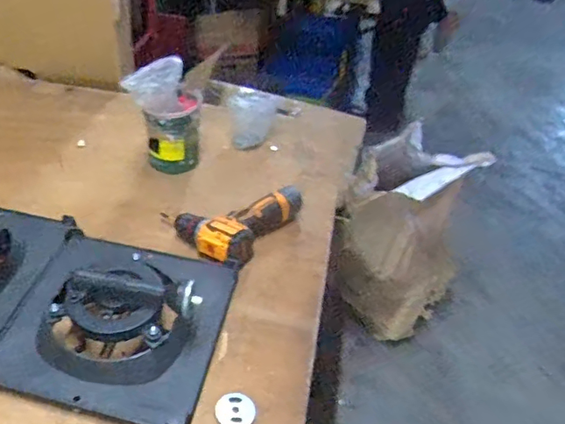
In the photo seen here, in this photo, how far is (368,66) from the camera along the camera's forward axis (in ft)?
8.906

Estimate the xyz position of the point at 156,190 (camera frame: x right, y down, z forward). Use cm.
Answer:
(-23.9, -4.0, 94.8)

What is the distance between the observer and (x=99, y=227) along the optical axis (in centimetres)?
84.7

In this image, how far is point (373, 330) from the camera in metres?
1.729

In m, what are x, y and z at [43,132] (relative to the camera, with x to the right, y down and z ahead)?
(-0.517, -0.172, 1.067)

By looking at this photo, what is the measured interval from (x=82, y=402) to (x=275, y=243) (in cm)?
40.7

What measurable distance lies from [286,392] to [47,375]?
0.314 metres

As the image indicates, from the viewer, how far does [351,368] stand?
5.638ft

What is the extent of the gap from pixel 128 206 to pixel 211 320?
305 millimetres

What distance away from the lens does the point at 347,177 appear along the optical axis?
1.378 metres

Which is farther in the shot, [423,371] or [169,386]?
[423,371]

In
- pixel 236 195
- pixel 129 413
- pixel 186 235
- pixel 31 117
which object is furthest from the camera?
pixel 31 117

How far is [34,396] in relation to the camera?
0.600 metres

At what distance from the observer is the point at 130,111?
109.6 cm

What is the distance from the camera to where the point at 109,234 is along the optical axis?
84.4 cm

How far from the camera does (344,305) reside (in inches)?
67.99

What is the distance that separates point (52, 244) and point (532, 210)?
2.386m

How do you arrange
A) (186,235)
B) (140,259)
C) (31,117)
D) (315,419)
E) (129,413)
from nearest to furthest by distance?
(129,413), (140,259), (186,235), (31,117), (315,419)

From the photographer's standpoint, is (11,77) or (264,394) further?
(11,77)

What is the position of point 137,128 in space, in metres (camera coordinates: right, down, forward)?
(-0.308, -0.175, 1.068)

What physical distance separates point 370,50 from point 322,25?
1.758ft

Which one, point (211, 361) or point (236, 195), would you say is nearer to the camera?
point (211, 361)

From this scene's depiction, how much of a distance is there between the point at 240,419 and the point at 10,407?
0.291 m
